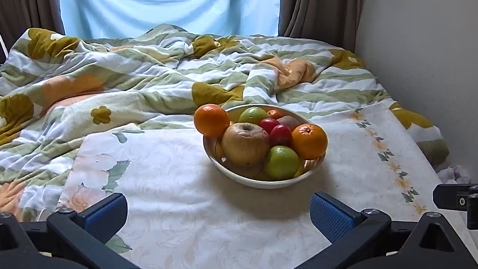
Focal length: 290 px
The horizontal direction the big orange at (310,141) must move in the image to reach the bowl at (219,160) is left.
Shifting the large brownish apple at (244,140) onto where the bowl at (219,160) is means going, along the camera's axes, 3 cm left, 3 cm down and 2 cm forward.
